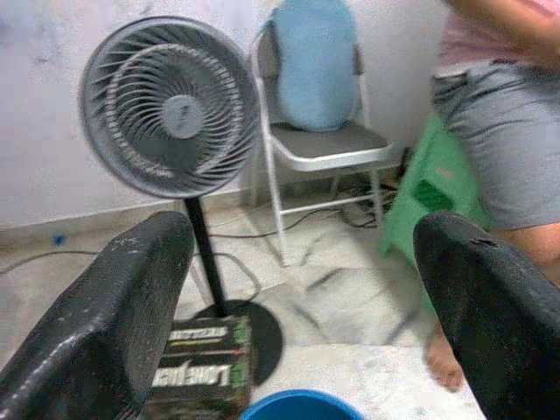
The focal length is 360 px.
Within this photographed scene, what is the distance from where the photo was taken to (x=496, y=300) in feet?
0.217

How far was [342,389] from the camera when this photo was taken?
865 mm

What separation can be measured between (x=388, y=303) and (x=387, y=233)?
0.243 metres

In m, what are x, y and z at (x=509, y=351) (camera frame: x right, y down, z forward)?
(0.040, 0.025, 0.063)

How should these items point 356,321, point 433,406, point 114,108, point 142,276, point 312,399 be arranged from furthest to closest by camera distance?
point 356,321 → point 433,406 → point 312,399 → point 114,108 → point 142,276

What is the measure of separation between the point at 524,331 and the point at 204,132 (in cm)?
53.3

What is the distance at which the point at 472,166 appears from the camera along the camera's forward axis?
0.783m

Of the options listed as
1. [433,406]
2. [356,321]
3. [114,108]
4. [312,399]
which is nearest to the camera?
[114,108]

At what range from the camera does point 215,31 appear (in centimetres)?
50.8

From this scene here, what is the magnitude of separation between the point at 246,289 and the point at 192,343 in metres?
0.333

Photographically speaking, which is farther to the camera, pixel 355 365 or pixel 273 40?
pixel 273 40

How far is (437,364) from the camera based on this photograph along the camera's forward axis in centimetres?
90.3

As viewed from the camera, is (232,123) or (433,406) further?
(433,406)

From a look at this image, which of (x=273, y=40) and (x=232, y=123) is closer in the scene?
(x=232, y=123)

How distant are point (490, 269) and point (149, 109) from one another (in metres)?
0.520

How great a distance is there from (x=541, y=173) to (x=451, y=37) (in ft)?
1.270

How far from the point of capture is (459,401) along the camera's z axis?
85.3 cm

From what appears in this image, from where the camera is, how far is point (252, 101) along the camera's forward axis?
56.6 cm

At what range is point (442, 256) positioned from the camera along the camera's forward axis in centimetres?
8.6

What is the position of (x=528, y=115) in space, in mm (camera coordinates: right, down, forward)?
(485, -184, 705)

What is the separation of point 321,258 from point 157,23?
91.9 centimetres

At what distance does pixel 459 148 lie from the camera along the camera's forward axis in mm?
913

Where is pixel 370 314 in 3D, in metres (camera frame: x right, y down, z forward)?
(0.257, 0.311, 1.052)
